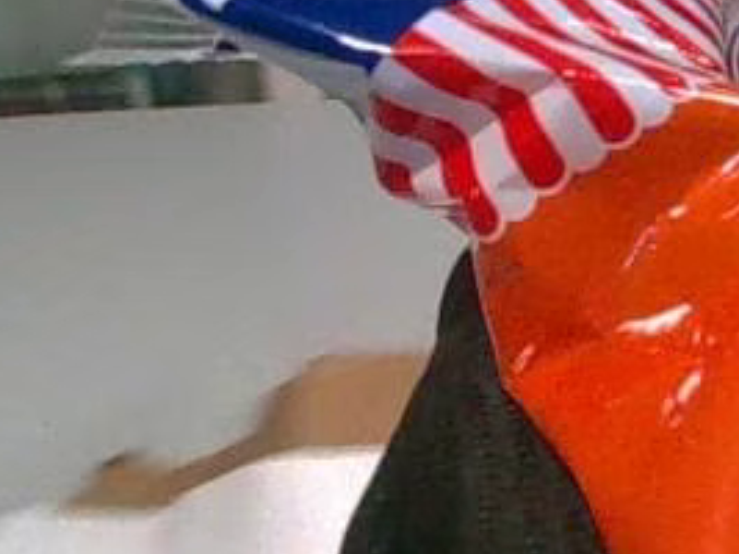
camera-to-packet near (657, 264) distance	7 cm.
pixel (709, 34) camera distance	8 cm.
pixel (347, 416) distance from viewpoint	34 cm.
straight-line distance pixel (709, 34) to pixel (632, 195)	2 cm.
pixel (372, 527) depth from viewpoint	7 cm.
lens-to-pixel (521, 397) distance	7 cm.
